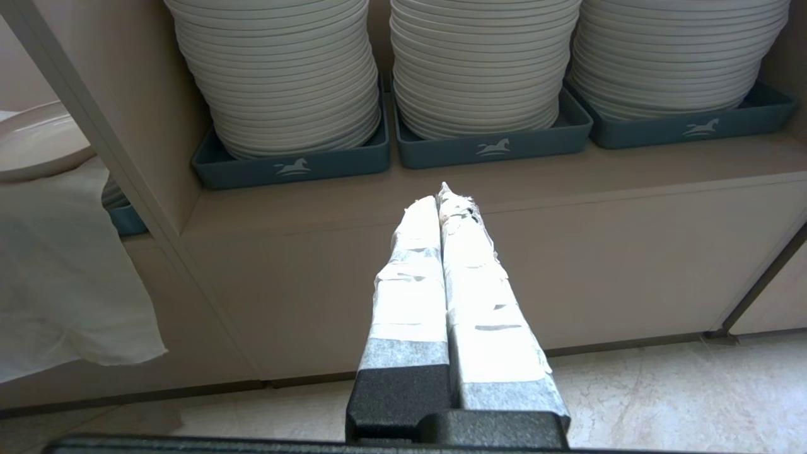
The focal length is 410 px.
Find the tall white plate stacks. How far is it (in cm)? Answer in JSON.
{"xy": [485, 57], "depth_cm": 45.0}
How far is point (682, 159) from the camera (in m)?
0.51
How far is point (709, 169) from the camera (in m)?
0.49
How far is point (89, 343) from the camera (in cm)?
49.7
